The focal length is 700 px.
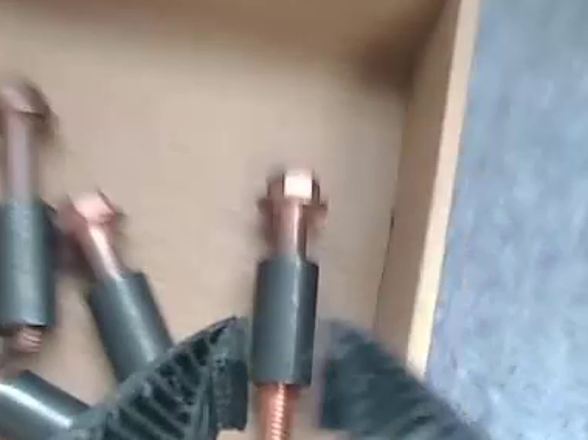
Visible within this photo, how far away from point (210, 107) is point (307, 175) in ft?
0.132

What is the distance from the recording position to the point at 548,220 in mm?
217

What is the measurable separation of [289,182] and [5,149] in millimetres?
80

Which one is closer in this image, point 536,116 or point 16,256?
point 16,256

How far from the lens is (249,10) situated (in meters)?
0.209

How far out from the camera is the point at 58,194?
20.7 centimetres

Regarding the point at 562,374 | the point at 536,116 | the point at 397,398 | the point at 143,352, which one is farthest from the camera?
the point at 536,116

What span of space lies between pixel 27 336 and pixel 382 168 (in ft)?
0.368

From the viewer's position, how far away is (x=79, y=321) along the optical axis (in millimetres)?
199

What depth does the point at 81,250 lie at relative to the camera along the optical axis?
195 mm

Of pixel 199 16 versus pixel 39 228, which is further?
pixel 199 16

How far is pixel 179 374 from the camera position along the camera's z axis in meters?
0.110

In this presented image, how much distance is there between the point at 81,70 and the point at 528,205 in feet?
0.476

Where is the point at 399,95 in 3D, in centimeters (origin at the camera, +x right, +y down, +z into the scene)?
(3.4, -4.0, 22.2)

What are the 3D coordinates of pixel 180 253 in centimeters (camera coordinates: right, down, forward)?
(-3.3, 1.0, 20.5)

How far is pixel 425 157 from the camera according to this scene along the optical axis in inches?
7.04

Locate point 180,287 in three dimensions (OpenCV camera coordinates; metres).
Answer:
(-0.033, 0.019, 0.203)

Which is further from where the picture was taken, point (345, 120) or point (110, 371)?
point (345, 120)

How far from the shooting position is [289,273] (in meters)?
0.190

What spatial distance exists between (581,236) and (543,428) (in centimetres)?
6.0

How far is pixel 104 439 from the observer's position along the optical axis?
3.65 inches

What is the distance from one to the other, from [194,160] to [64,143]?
3.9cm

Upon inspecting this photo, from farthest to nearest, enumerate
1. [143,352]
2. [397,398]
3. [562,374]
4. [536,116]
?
[536,116] → [562,374] → [143,352] → [397,398]
